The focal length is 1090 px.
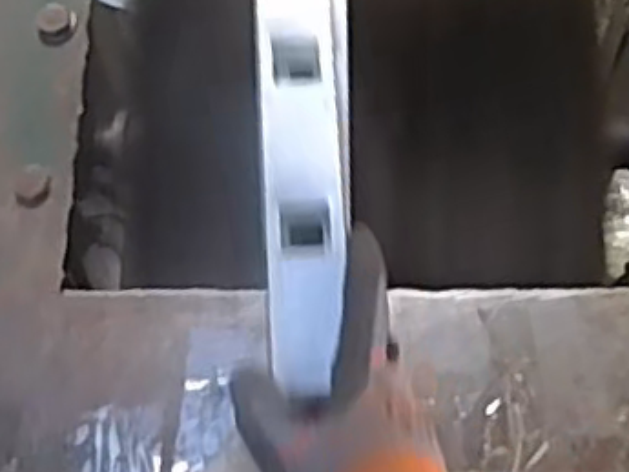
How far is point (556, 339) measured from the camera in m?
0.64

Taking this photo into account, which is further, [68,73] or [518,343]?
[68,73]

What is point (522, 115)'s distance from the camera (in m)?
0.64

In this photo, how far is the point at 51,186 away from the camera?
2.250ft

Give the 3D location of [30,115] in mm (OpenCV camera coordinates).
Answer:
(-183, -78, 700)

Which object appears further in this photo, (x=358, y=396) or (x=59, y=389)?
(x=59, y=389)

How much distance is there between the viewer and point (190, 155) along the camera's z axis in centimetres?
65.7

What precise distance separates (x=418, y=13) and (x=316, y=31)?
0.10 metres

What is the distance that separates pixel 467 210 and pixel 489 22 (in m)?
0.12

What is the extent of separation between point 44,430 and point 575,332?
311 millimetres

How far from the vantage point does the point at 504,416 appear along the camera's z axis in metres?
0.62

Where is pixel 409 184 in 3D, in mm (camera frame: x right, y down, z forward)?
(56, -30, 641)

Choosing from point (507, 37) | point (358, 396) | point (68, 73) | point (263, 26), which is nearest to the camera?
point (358, 396)

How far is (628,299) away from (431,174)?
139 mm

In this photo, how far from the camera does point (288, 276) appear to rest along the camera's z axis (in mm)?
549

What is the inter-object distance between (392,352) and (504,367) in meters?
0.11

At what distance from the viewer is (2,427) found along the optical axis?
2.070ft

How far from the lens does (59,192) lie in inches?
26.97

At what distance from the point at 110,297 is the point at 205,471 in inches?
4.78

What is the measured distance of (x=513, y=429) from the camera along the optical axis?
616 millimetres

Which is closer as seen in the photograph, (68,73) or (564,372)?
(564,372)

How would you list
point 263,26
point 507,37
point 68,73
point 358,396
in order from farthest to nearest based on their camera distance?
point 68,73 → point 507,37 → point 263,26 → point 358,396

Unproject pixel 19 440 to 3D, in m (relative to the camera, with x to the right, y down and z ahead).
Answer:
(-0.167, 0.115, 0.628)
